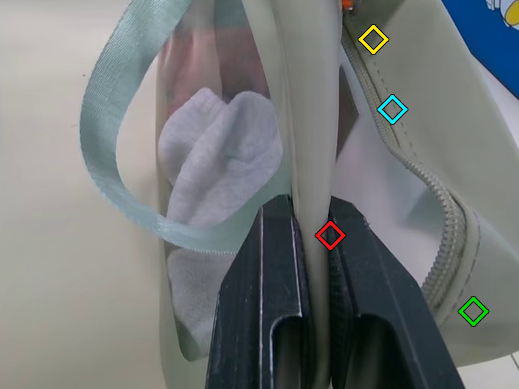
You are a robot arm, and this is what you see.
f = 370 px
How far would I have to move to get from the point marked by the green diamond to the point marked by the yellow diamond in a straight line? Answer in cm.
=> 8.5
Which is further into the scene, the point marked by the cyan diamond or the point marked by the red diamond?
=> point marked by the cyan diamond
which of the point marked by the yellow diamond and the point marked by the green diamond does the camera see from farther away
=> point marked by the yellow diamond
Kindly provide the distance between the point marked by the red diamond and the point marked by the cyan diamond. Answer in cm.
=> 5.8
